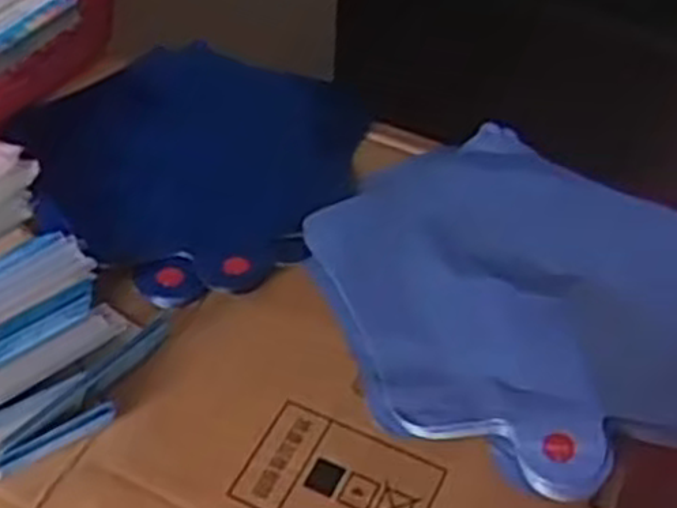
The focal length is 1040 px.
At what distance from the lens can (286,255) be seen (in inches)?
25.43

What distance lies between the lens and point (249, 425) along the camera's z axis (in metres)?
0.551

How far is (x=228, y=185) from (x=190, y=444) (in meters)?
0.309

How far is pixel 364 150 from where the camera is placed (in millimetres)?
741

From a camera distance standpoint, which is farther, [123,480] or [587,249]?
[587,249]

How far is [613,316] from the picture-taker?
627mm

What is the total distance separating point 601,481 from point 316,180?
1.208 ft

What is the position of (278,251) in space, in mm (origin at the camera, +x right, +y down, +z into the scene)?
(-38, -2, 647)

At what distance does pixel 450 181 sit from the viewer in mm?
705

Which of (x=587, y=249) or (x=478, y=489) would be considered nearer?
(x=478, y=489)

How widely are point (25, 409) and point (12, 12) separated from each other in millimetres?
290

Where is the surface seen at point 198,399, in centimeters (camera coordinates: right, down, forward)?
(-7.6, 7.9, 55.6)

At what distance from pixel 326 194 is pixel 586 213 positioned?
0.218 metres

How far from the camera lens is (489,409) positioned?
1.820 feet

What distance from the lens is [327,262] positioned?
24.95 inches

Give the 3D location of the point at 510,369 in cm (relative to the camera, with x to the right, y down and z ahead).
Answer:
(9.5, 6.4, 58.1)

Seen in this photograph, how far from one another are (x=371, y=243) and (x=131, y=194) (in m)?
0.252

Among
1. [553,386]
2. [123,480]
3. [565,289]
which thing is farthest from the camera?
[565,289]

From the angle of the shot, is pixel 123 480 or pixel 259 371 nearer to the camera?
pixel 123 480

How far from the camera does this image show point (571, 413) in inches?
21.87

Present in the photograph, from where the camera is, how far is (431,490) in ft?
1.739

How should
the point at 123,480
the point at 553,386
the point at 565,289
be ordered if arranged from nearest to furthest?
the point at 123,480 → the point at 553,386 → the point at 565,289

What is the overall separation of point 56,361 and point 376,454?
182 mm
